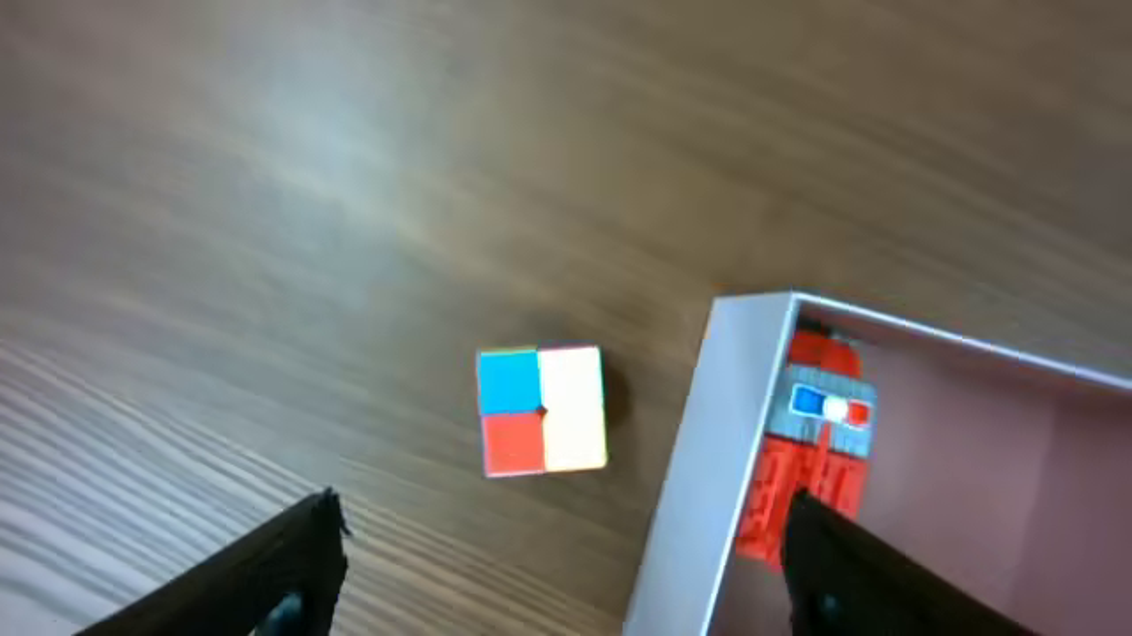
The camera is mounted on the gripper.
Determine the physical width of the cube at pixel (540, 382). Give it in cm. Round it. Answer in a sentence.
The breadth of the cube at pixel (540, 382) is about 5 cm.

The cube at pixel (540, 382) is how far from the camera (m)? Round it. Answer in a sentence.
From the lens, the cube at pixel (540, 382) is about 0.25 m away.

